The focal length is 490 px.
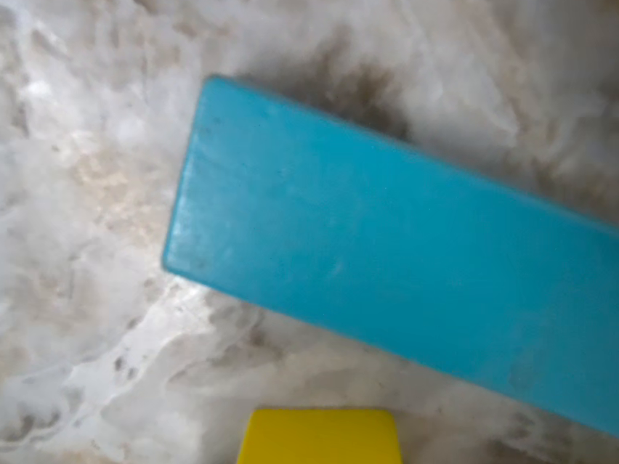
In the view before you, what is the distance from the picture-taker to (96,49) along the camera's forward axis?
0.083m

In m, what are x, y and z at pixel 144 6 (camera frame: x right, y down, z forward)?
(-0.027, -0.034, 0.082)

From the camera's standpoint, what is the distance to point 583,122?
8.3 centimetres

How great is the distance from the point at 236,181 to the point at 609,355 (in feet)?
0.206

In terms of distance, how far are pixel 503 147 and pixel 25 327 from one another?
9.6 centimetres

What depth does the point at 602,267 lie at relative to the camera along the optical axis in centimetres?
7.3

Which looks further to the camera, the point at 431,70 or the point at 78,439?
the point at 78,439

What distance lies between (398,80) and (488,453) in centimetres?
7.1

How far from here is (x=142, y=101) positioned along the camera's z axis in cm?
8.5

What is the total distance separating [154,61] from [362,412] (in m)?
0.072

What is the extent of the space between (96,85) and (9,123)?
0.018m

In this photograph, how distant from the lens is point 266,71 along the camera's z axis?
0.083 metres

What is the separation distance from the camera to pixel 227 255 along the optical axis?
7.5 centimetres

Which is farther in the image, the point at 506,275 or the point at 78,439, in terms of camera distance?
the point at 78,439

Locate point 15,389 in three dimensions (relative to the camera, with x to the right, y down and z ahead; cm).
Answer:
(-6.3, 3.1, 10.0)

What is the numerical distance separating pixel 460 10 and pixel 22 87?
74mm

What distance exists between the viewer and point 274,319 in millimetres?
94

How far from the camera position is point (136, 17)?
0.082 meters

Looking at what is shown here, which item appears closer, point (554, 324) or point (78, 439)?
point (554, 324)

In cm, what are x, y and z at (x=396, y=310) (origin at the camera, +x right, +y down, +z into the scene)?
(1.3, 1.2, 7.6)

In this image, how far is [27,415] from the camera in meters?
0.101
